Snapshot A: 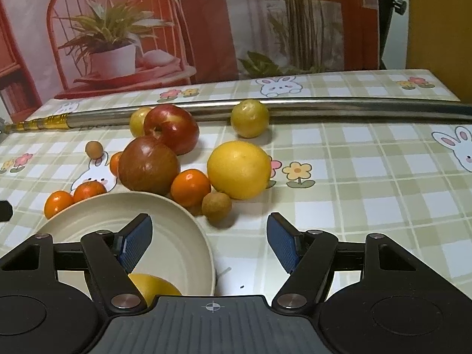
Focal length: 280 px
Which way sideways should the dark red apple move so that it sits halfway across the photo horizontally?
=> right
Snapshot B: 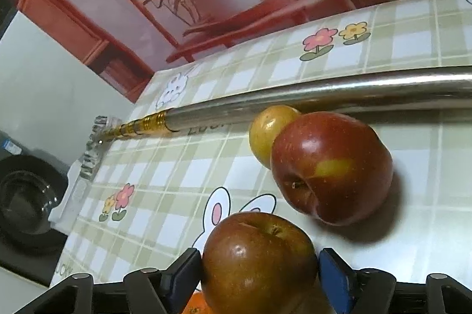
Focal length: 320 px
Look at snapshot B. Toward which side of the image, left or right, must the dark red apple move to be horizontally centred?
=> left
